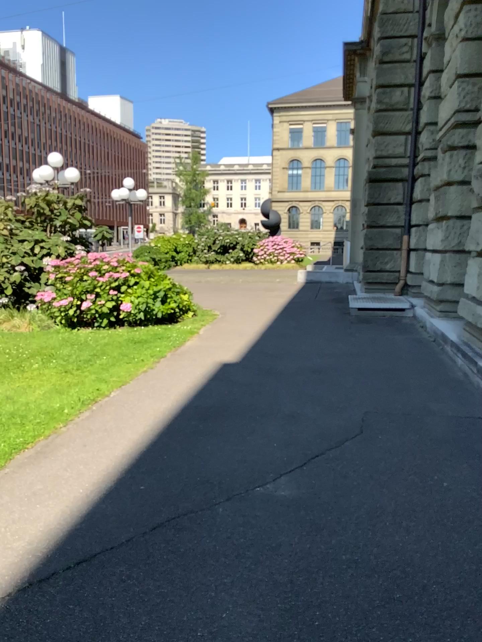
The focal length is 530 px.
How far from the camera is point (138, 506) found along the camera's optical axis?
2.96m

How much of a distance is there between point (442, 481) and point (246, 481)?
1.21m

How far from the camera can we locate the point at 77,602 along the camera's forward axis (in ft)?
7.24

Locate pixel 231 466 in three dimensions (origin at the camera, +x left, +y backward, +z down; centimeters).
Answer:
(6, -347, 101)

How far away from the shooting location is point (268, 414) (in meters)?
4.47

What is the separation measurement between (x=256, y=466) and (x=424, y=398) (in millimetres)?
2073

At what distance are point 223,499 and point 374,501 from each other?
863 millimetres

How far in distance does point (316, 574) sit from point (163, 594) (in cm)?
69

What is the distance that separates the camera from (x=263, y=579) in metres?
2.35

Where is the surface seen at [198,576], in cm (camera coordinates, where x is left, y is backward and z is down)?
(19, -237, 118)

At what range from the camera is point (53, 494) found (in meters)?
3.09

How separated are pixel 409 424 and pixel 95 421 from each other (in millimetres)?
2511

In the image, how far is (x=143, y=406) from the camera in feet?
15.1

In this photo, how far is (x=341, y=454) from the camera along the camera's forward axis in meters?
3.67

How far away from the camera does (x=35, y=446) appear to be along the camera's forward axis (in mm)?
3748

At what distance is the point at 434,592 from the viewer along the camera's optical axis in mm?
2246

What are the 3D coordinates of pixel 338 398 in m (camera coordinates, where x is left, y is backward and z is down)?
(-0.91, -4.83, 0.78)
